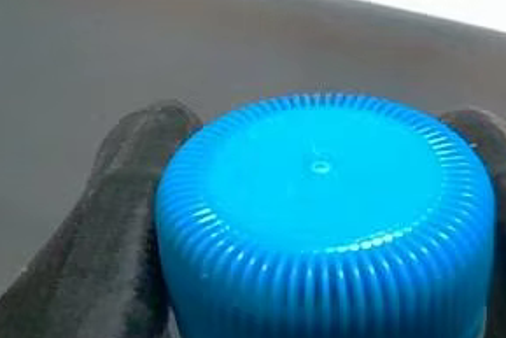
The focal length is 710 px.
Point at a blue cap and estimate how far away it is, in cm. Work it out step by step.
Position in the image: (326, 216)
Edge pixels: (161, 257), (491, 257)
Apparent size = 491 - 161 = 330 px
Physical size: about 3.0 cm
Distance = focal length * physical size / apparent size = 710 * 3.0 / 330 = 6.5 cm
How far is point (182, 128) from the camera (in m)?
0.08
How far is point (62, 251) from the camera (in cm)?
6.5
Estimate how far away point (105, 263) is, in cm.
6.3
